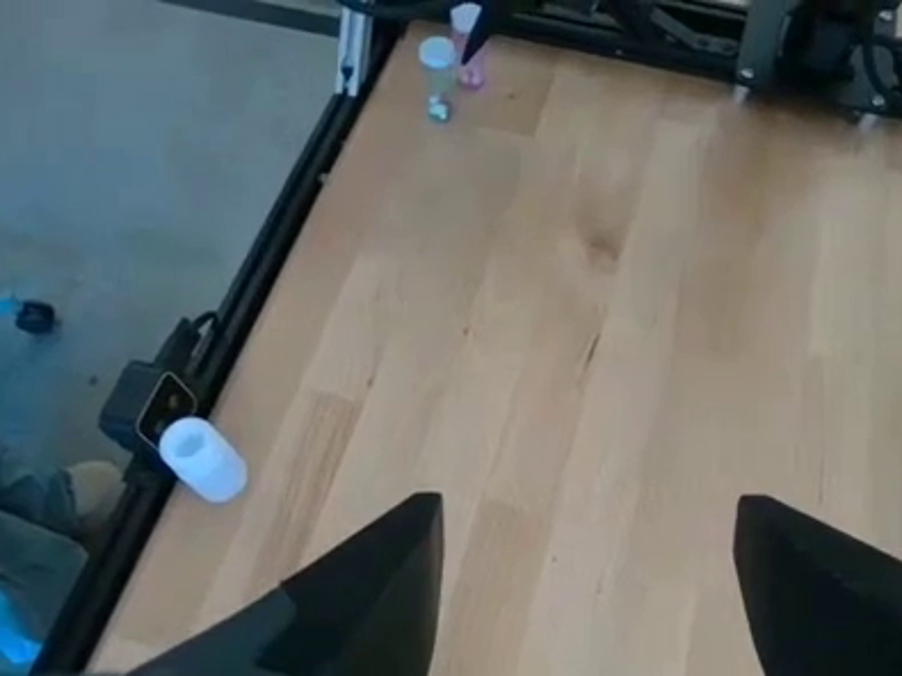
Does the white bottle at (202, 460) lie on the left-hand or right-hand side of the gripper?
Left, no doubt.

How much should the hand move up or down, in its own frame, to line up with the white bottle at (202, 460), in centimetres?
Shift 12.3 centimetres down.

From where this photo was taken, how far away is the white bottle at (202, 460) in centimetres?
Maybe 41.9 centimetres.

